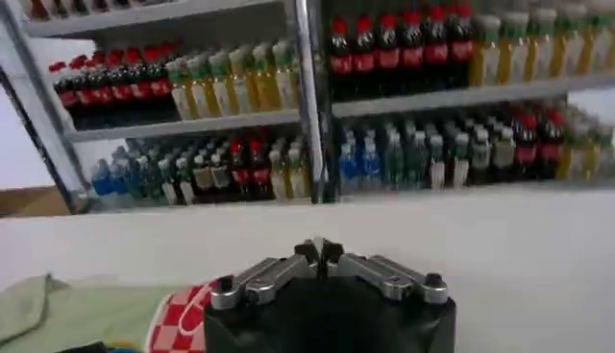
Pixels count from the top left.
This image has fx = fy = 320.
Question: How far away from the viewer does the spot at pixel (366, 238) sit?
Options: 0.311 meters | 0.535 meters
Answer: 0.311 meters

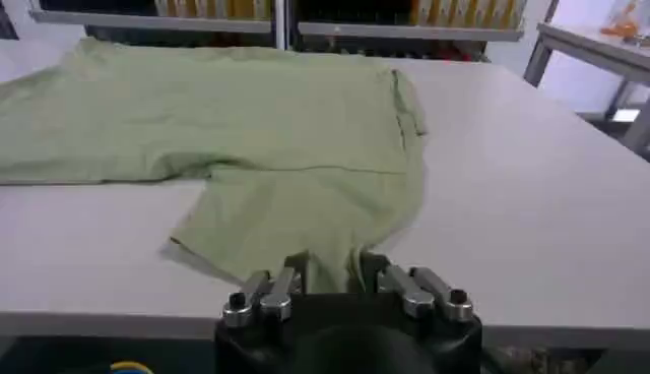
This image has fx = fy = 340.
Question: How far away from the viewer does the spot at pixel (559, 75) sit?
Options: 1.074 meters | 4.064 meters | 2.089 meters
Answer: 2.089 meters

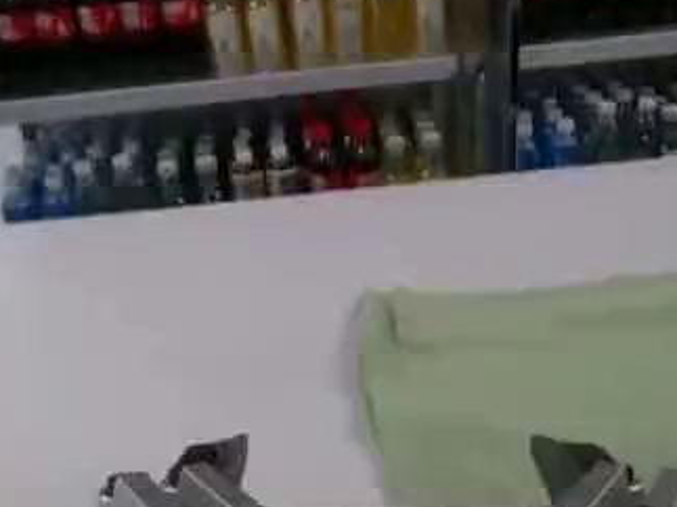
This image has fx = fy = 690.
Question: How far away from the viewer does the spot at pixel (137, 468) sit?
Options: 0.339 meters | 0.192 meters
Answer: 0.339 meters

